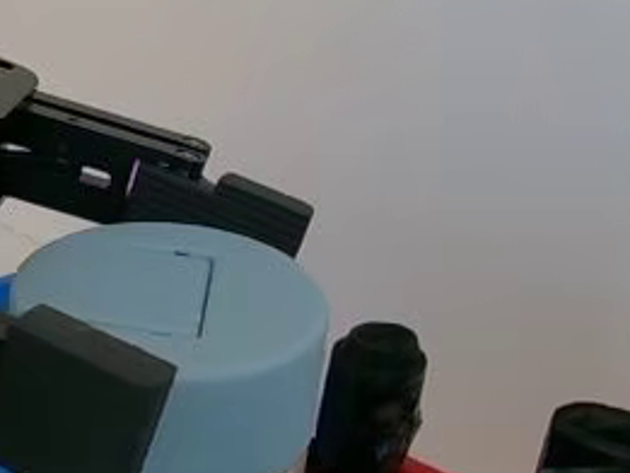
distance from camera to point x=295, y=341 (mm) ... 128
point x=90, y=138/point x=522, y=326 farther from lens ... point x=522, y=326
3D distance between point x=90, y=138 and point x=295, y=341 (mm) ... 70
point x=117, y=411 observed depth (mm) ... 100
